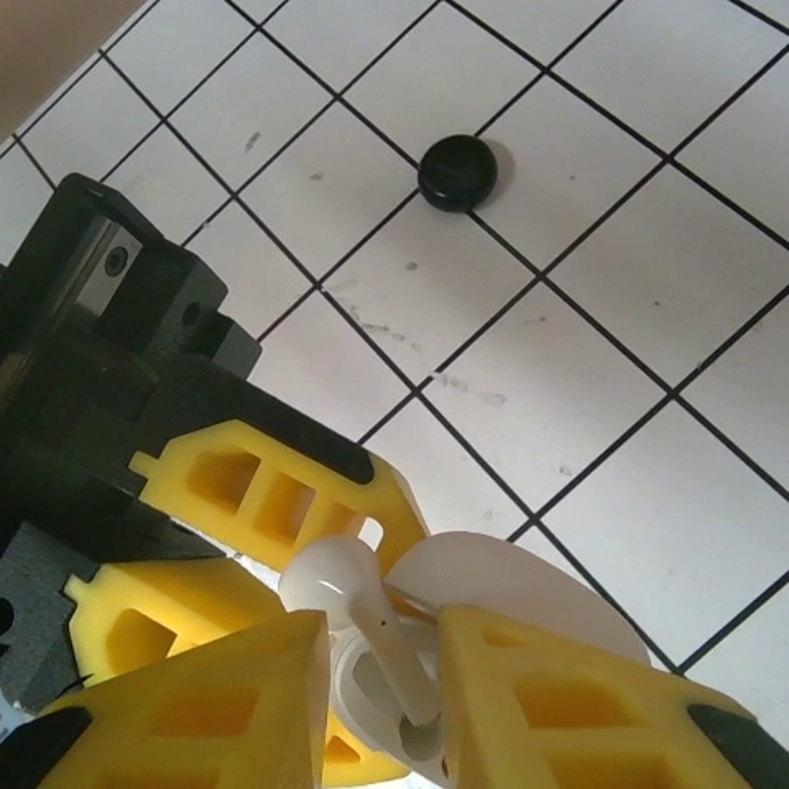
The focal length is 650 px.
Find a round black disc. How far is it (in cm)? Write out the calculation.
Location: (457, 171)
Edges: (418, 174), (497, 174)
Size in the image = 497 − 418 = 79 px
Actual size ≈ 4.8 cm
Distance = focal length × actual size ÷ size in the image = 650 × 4.8 ÷ 79 = 39.5 cm
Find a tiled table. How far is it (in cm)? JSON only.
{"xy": [635, 329], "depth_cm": 36.0}
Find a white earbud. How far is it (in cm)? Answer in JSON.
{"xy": [341, 585], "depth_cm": 9.9}
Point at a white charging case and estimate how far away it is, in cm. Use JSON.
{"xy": [503, 595], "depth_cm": 9.5}
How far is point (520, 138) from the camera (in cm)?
40.6
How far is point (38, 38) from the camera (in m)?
0.559
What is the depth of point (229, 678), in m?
0.070
